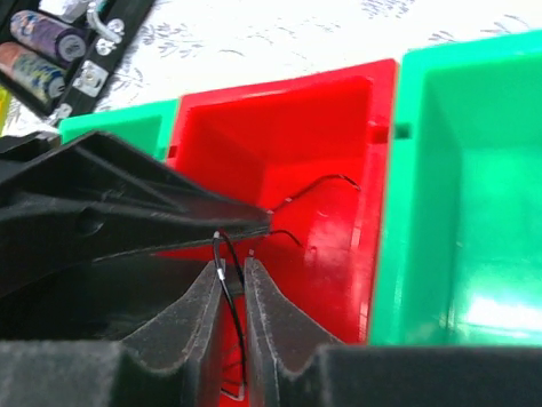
nearer of the spot at (x=61, y=293) and the spot at (x=451, y=165):
The spot at (x=61, y=293).
deeper object, the spot at (x=193, y=317) vs the spot at (x=491, y=78):
The spot at (x=491, y=78).
the spot at (x=491, y=78) ↔ the spot at (x=515, y=319) distance:
0.105 m.
the spot at (x=140, y=337) range from camera:
0.082 m.
